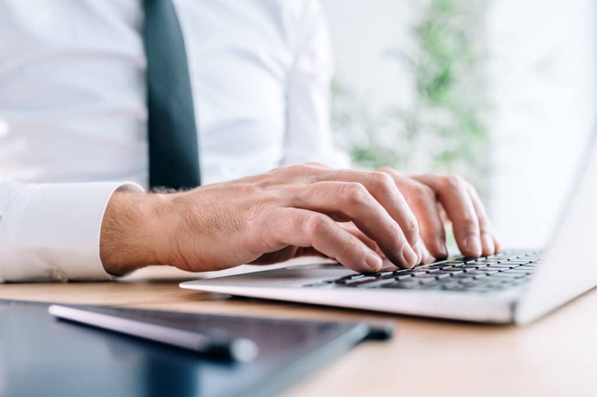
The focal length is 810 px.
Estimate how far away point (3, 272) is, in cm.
82.9
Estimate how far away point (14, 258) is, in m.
0.813
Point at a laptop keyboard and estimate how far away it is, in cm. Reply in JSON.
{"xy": [450, 274], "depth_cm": 61.3}
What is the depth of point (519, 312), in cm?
49.2
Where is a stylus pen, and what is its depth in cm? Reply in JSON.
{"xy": [164, 335], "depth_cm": 44.6}
